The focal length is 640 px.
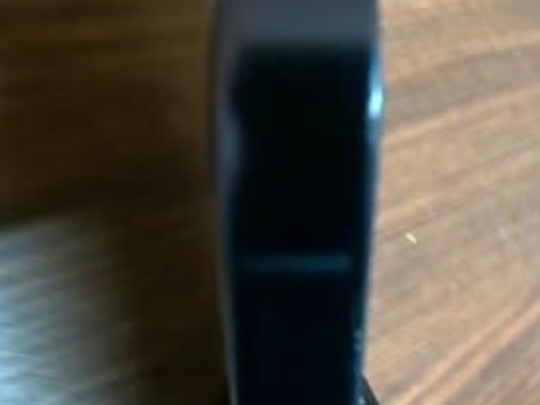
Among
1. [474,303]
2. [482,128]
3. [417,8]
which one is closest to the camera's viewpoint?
[417,8]

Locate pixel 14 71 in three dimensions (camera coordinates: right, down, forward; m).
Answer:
(-0.039, -0.020, 0.100)

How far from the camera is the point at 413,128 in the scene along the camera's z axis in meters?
0.16

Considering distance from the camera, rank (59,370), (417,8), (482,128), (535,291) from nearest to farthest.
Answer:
(59,370), (417,8), (482,128), (535,291)

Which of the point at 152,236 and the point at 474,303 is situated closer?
the point at 152,236

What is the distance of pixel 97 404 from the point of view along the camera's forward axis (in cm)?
12.9

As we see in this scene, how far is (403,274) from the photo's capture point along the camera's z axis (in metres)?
0.17

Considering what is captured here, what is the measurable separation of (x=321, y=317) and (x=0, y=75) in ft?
0.23

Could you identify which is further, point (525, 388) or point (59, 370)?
point (525, 388)

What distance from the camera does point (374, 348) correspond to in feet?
0.58

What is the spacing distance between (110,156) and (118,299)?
0.03 m

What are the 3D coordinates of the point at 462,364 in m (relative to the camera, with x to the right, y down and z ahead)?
(0.063, 0.053, 0.207)

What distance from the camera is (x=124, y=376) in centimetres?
13.1

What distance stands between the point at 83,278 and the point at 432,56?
95 millimetres

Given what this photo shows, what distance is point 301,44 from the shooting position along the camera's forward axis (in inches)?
1.75

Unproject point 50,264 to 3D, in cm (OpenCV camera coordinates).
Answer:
(-3.8, 1.1, 11.4)

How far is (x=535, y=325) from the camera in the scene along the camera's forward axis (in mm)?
229

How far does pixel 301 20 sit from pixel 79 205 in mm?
78

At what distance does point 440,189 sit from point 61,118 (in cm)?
10.4

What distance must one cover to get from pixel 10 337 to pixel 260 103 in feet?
0.28

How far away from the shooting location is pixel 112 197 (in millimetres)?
117

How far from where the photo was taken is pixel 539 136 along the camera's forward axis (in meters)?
0.19
